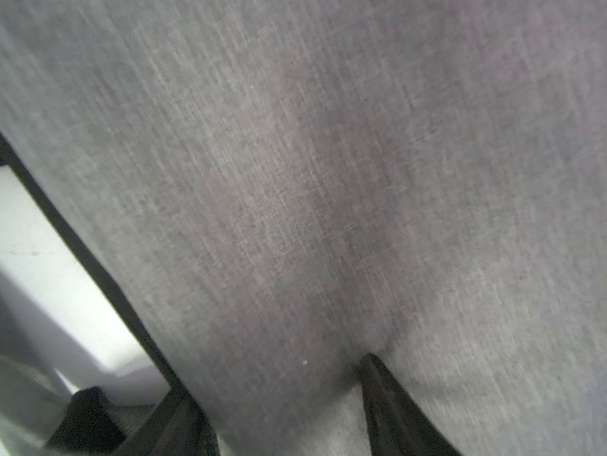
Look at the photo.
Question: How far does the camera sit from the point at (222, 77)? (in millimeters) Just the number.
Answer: 70

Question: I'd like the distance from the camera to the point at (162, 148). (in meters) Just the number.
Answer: 0.072

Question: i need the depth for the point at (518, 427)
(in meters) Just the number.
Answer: 0.108

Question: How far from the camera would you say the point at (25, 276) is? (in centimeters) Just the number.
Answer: 10.0

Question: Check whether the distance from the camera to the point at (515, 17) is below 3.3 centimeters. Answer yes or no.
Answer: No

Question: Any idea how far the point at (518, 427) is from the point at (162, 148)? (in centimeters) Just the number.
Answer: 16.5

